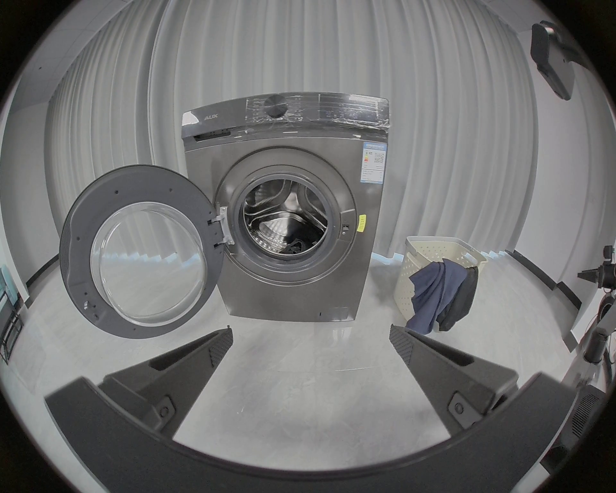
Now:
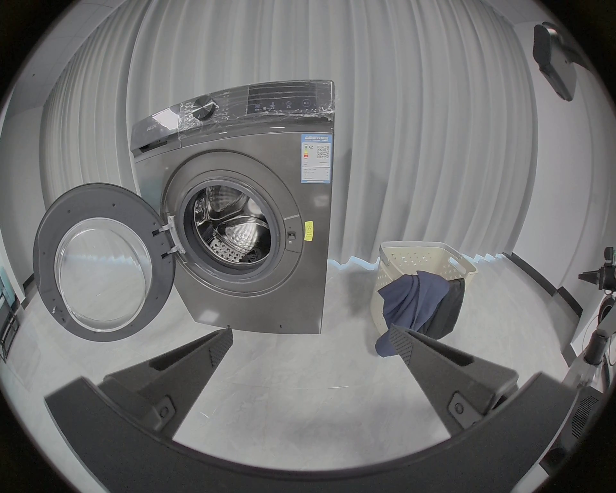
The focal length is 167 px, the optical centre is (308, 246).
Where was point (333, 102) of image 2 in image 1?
[389, 118]
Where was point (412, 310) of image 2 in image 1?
[438, 292]
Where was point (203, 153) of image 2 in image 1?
[271, 148]
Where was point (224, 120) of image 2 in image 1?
[297, 121]
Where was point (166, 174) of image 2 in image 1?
[226, 165]
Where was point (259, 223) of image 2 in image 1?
[295, 218]
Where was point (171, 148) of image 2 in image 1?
[235, 140]
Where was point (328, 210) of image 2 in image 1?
[378, 207]
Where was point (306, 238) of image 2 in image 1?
[358, 229]
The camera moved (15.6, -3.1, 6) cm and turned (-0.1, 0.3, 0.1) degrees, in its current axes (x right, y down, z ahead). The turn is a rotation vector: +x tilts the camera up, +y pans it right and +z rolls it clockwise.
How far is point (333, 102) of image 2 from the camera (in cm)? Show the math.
Match in image 1: (389, 118)
Lens distortion: too large to triangulate
Depth ≈ 28.1 cm
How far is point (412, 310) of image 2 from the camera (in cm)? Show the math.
Match in image 1: (438, 292)
Lens distortion: too large to triangulate
Depth ≈ 44.6 cm
